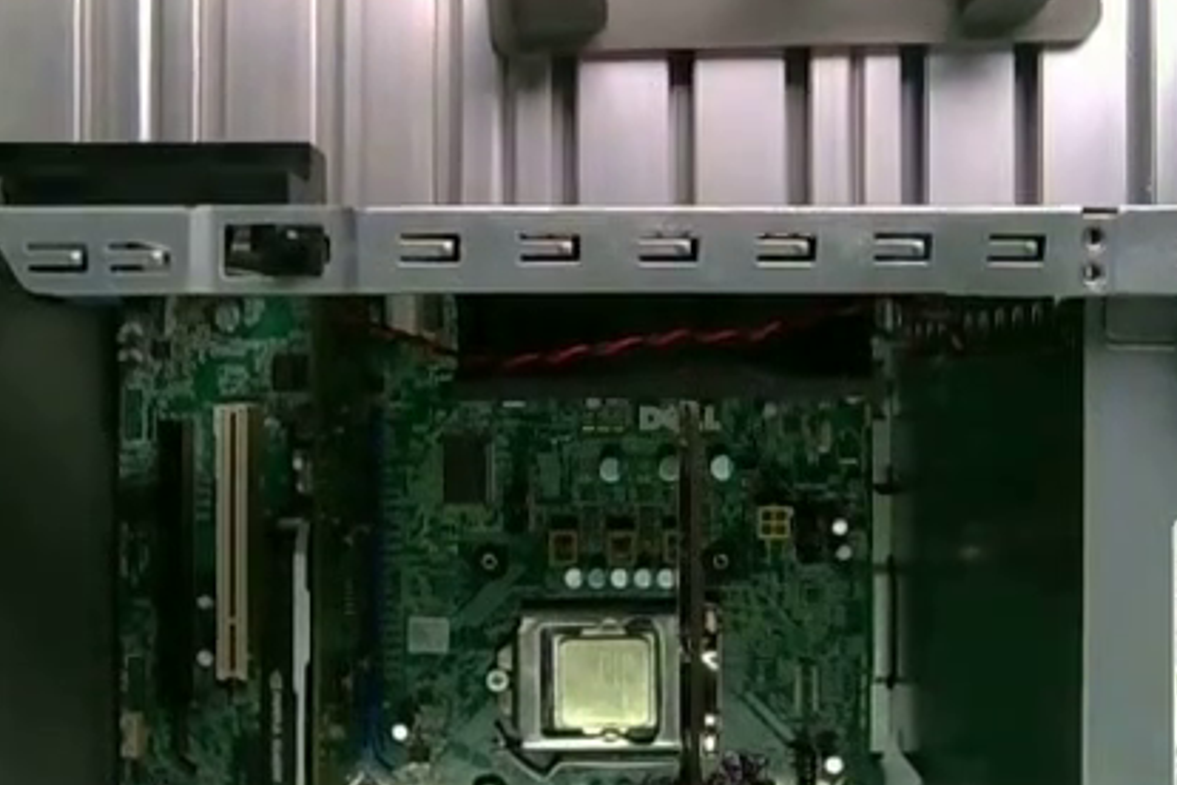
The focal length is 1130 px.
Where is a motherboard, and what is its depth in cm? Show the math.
Location: (396, 601)
Opposite edges: (120, 659), (871, 659)
Size in the image = 871 - 120 = 751 px
Actual size ≈ 24.3 cm
Distance = focal length · actual size / size in the image = 1130 · 24.3 / 751 = 36.6 cm
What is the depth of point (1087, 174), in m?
0.39
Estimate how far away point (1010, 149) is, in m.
0.39
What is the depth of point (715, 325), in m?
0.22
